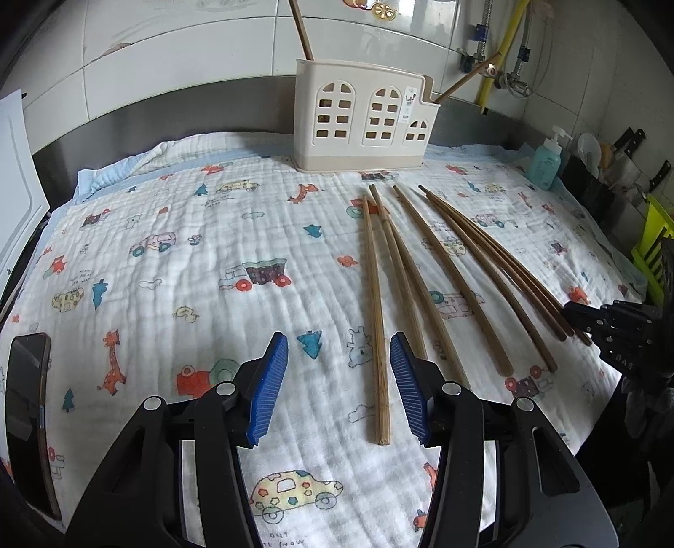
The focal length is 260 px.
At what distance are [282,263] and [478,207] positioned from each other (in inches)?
10.49

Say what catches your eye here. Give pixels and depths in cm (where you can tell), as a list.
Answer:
- printed cloth (177, 236): 20.5 cm
- green rack (651, 245)
- dark phone (28, 417)
- cream utensil holder (362, 122): 27.1 cm

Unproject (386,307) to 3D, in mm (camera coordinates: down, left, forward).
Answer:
(24, -33, 181)

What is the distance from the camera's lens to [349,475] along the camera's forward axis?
0.104 m

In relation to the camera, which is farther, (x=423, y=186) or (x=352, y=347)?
(x=423, y=186)

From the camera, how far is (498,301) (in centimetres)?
19.3

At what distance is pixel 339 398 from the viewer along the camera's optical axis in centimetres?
13.4

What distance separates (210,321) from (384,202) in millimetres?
210

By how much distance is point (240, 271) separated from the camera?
187mm

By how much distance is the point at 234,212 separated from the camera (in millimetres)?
234

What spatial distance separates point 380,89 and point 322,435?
1.064ft

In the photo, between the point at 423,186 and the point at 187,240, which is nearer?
the point at 187,240

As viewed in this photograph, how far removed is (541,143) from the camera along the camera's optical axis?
0.460m

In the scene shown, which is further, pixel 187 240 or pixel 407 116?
pixel 407 116

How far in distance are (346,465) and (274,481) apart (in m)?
0.038

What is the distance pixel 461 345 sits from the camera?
0.164 meters

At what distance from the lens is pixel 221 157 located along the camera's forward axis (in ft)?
1.039

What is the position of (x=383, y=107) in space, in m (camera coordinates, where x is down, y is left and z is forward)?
(-0.196, -0.052, 0.262)
